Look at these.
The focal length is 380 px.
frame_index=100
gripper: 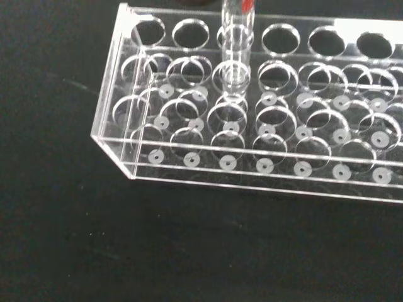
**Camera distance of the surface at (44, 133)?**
271 millimeters

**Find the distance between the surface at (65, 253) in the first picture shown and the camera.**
241 millimeters

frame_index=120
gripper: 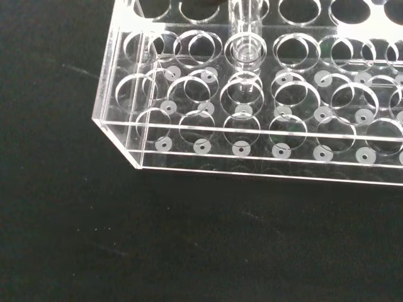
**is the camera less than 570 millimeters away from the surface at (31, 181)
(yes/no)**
Yes

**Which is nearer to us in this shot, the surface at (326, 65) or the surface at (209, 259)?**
The surface at (326, 65)

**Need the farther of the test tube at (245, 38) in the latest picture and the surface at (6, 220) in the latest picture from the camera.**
The surface at (6, 220) in the latest picture

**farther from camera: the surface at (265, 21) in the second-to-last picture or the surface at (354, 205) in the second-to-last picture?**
The surface at (354, 205) in the second-to-last picture

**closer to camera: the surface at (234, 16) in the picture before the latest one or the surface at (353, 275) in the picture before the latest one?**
The surface at (234, 16) in the picture before the latest one

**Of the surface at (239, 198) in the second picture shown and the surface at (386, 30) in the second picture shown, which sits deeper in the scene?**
The surface at (239, 198) in the second picture shown

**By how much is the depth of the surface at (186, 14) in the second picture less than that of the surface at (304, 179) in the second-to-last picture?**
46 millimeters

